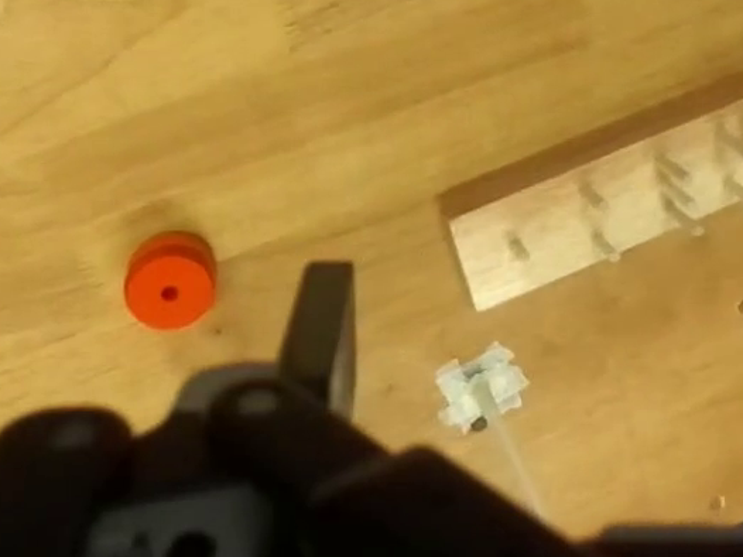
Q: Give me the width of the small red-orange disc, please. (in cm)
A: approx. 3.6 cm
Q: Distance of the small red-orange disc from the lens (cm)?
A: approx. 43.1 cm
